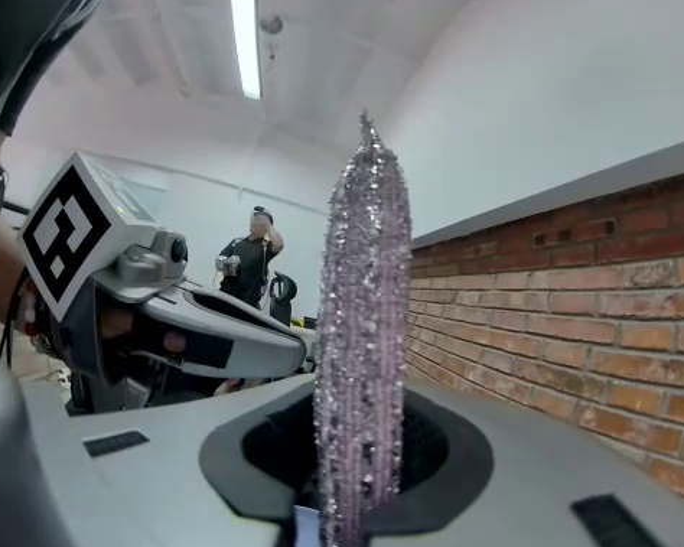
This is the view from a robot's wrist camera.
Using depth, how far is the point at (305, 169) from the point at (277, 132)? 0.70 m
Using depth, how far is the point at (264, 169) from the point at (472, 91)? 2.55 m
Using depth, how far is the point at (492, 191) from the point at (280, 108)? 3.00 m
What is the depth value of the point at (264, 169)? 2.63 m
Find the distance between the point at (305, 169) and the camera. 2.75 m
